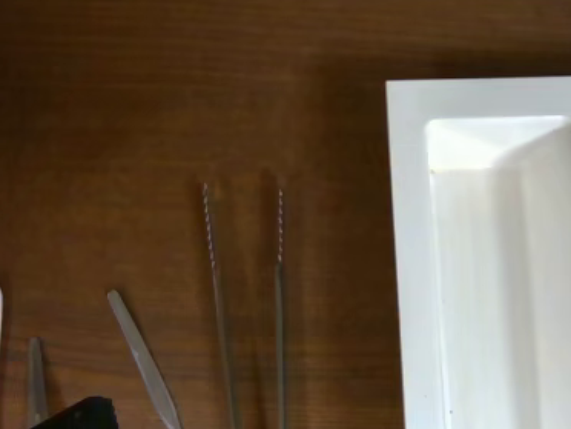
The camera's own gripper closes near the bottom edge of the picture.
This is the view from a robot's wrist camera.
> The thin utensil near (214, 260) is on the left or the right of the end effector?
Left
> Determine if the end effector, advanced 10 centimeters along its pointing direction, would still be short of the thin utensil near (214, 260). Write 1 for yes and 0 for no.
1
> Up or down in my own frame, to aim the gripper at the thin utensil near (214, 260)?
Down
